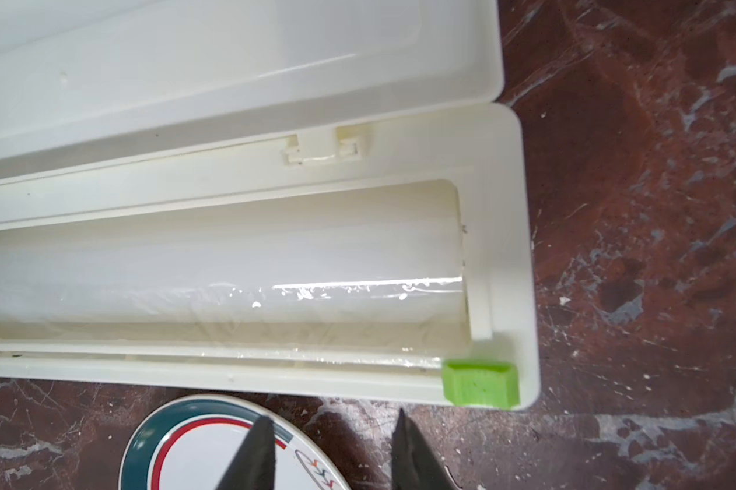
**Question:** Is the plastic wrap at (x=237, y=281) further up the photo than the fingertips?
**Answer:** yes

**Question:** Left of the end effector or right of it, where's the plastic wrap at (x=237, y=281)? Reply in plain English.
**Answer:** left

